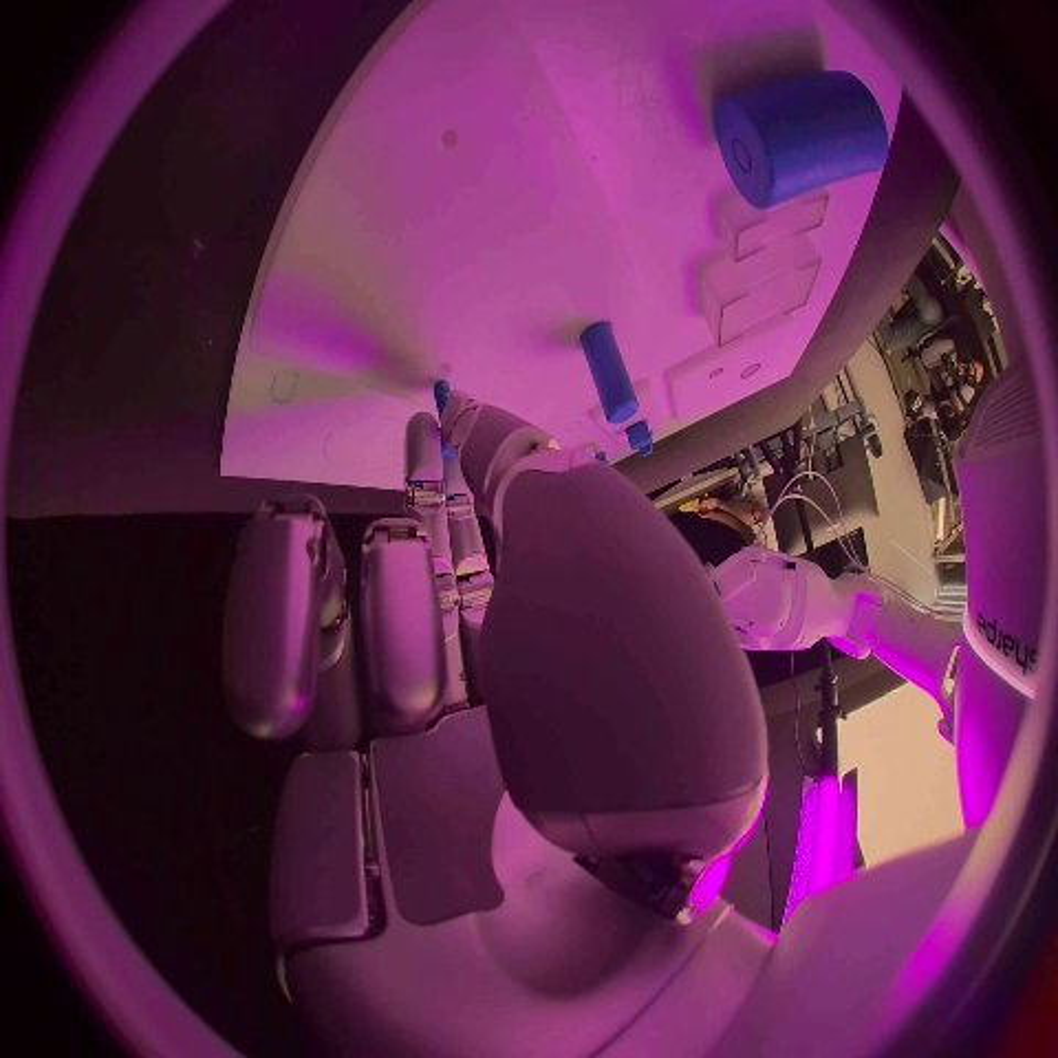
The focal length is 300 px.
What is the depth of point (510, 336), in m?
0.134
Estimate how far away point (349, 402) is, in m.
0.136
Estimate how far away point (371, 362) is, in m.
0.117
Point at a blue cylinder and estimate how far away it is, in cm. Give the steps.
Location: (618, 402)
Edge pixels: (593, 325), (625, 420)
Apparent size = √((625 − 593)² + (420 − 325)²) = 100 px
Physical size ≈ 4.0 cm
Distance from the camera = focal length × physical size ÷ apparent size = 300 × 4.0 ÷ 100 = 12.0 cm
